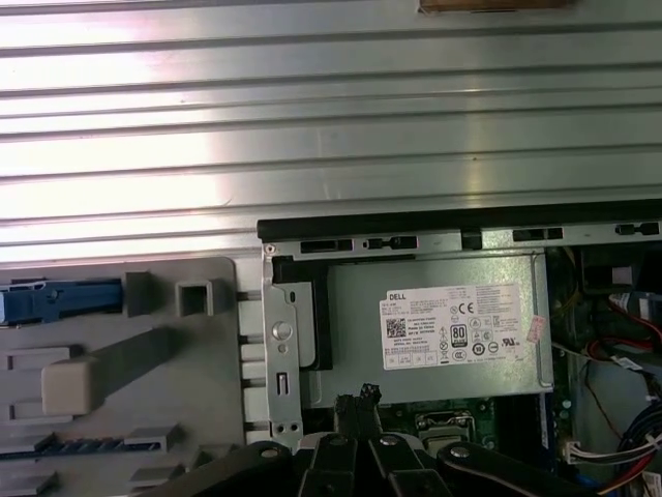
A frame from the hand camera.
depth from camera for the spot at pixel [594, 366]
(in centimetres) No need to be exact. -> 37cm.
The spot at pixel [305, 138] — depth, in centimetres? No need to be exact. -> 38cm.
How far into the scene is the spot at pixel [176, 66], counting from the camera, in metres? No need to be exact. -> 0.38m.
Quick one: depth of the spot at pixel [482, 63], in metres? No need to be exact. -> 0.39m.
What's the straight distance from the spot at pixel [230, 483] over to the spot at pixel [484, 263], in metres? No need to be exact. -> 0.17m.
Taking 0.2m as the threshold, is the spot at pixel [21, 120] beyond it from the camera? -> Yes.
